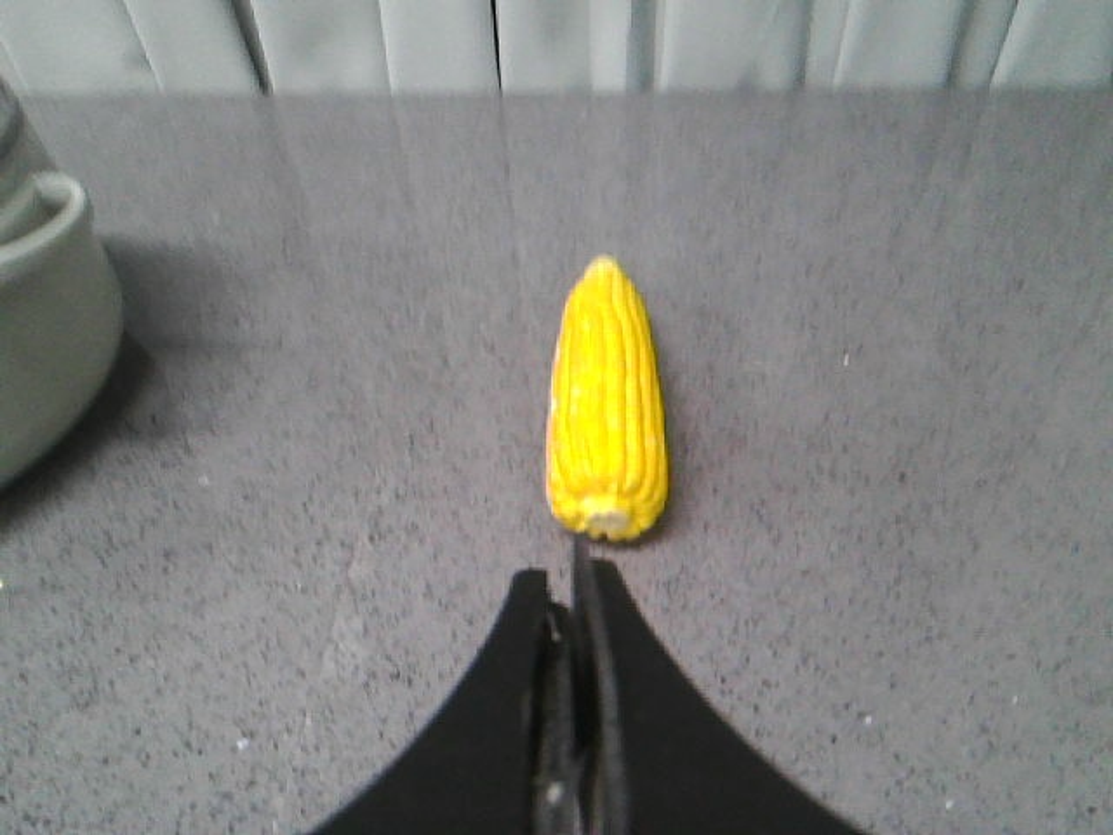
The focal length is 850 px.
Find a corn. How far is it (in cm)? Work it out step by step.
Position in the image: (604, 434)
Edge pixels: (552, 397), (659, 397)
Apparent size = 659 − 552 = 107 px
Physical size ≈ 4.8 cm
Distance = focal length × physical size / apparent size = 850 × 4.8 / 107 = 38.1 cm
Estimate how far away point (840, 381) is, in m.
0.434
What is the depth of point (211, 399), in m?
0.442
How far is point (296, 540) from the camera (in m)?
0.374
